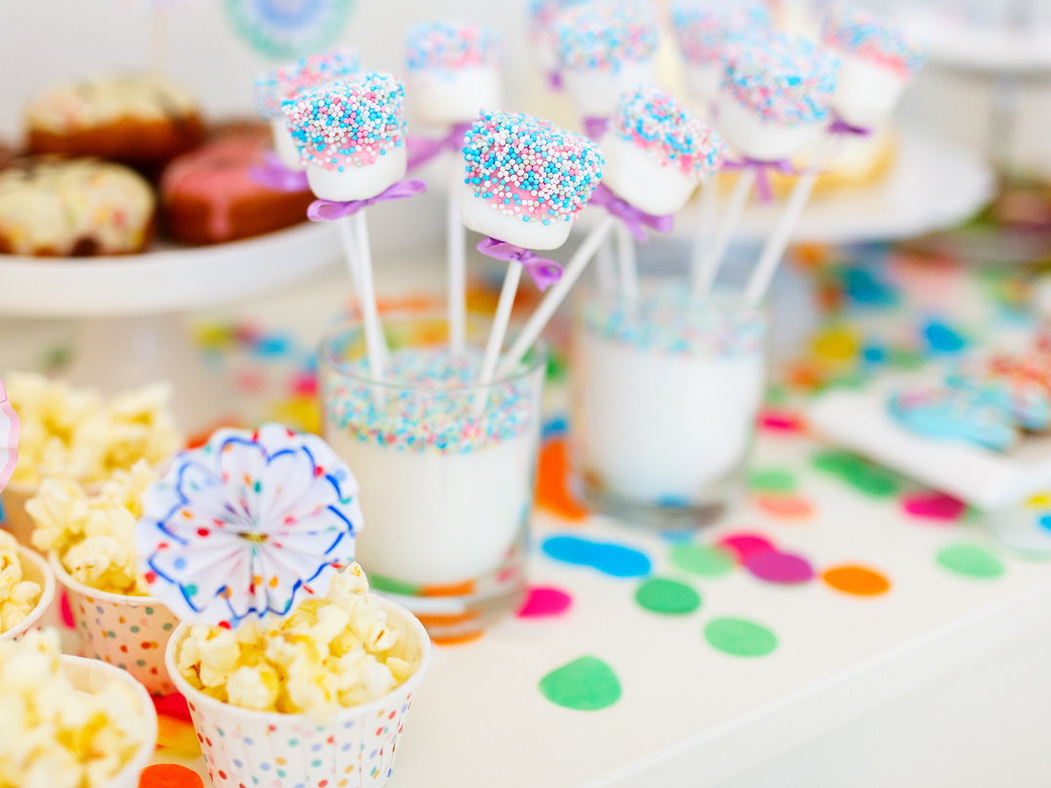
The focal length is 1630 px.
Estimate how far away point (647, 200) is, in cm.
48.5
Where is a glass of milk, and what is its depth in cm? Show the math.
Pixel: (437, 467)
Edge pixels: (402, 316), (474, 631)
Span in the image = sqrt((474 - 402)**2 + (631 - 316)**2) = 323 px
Physical span ~ 10.1 cm
Distance from the camera = focal length * physical span / span in the image = 1630 * 10.1 / 323 = 51.0 cm
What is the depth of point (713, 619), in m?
0.532
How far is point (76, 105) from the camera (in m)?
0.647
